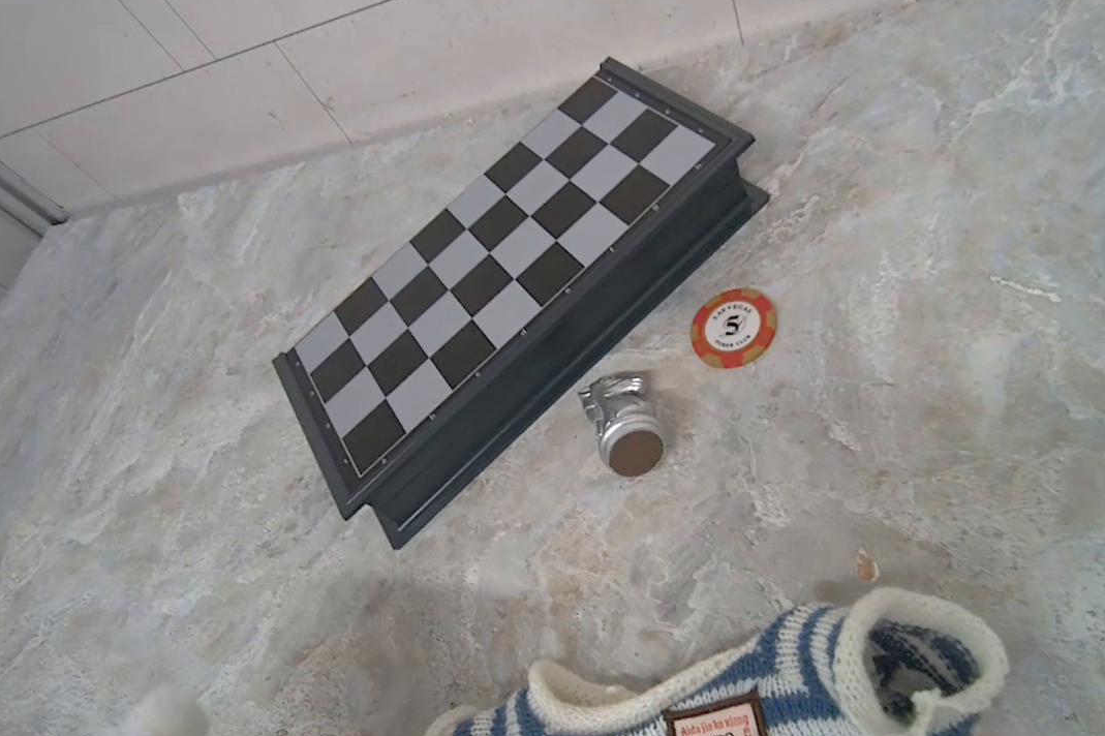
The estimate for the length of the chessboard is 0.246m.
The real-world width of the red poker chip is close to 0.039m.
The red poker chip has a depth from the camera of 0.325m.
